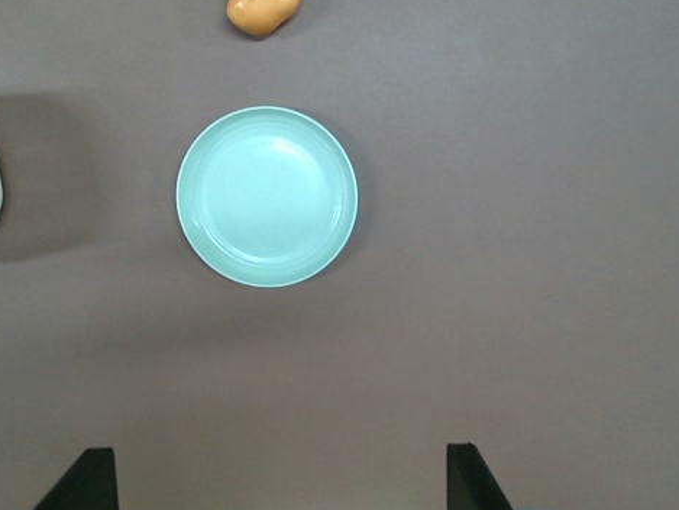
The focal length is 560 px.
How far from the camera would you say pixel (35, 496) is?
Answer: 701 mm or so.
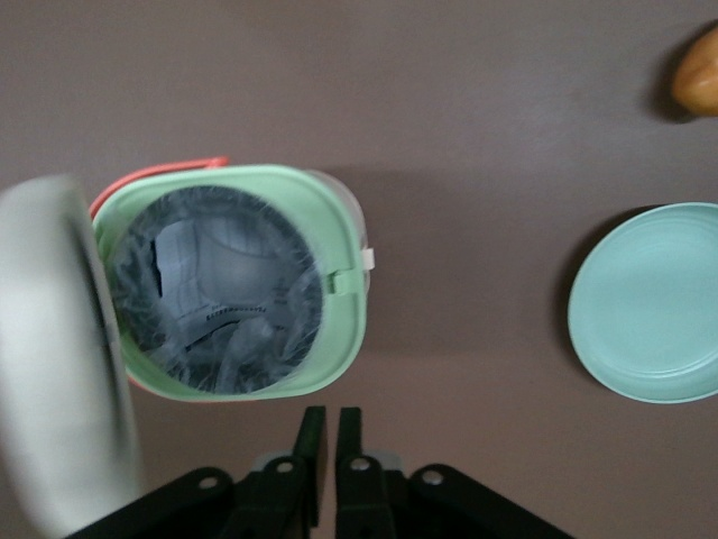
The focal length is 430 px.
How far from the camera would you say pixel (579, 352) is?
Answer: 420 mm or so.
